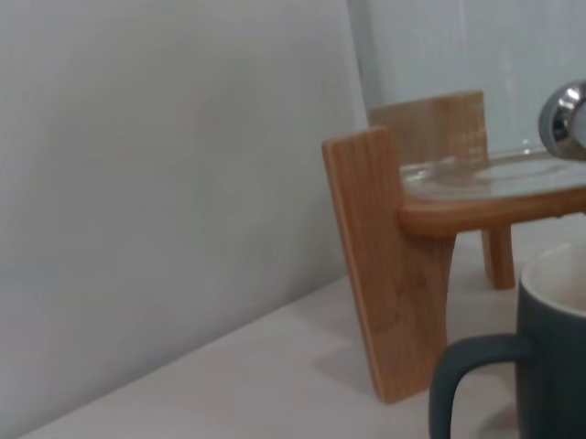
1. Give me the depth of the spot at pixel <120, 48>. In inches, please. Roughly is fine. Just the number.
14
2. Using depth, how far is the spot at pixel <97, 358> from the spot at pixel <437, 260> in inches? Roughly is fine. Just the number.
9
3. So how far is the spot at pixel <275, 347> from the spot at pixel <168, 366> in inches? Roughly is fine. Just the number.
3
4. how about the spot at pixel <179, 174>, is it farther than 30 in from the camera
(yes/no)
No.
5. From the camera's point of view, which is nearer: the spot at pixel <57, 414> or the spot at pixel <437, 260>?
spot at pixel <437, 260>
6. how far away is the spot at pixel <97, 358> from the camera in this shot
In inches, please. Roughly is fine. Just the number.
15
